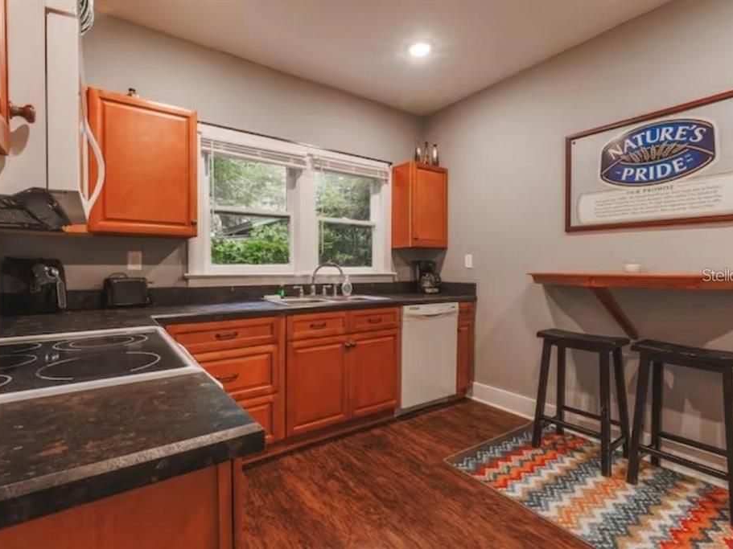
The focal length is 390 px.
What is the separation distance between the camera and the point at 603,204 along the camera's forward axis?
101 inches

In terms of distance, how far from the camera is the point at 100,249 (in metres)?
2.38

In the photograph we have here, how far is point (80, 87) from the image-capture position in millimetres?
1117

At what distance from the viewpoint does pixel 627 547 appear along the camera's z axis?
1638 millimetres

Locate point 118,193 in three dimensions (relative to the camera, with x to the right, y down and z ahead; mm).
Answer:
(-1357, -445, 2151)

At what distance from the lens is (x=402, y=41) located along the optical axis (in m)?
2.63

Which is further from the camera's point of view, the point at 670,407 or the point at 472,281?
the point at 472,281

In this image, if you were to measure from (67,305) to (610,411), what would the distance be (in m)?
3.25

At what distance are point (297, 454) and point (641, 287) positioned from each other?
222 cm

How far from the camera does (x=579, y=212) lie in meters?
2.70

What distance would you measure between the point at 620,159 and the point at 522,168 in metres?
0.71

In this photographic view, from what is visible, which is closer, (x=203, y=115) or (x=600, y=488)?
(x=600, y=488)

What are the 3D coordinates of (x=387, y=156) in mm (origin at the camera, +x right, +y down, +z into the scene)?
(194, -1103, 3681)

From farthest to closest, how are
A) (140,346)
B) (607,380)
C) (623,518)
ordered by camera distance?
(607,380), (623,518), (140,346)

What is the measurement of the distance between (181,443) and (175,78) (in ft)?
8.86

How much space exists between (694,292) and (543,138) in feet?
4.69

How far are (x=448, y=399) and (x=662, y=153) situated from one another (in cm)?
228

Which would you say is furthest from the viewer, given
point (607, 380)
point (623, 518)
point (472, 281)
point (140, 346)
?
point (472, 281)

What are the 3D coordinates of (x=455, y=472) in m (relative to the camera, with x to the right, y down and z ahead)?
(0.50, 1.12, 2.23)

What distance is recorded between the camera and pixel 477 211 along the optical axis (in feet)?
11.2

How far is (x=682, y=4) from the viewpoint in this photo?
2.22 meters

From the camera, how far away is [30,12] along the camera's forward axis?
0.91 m
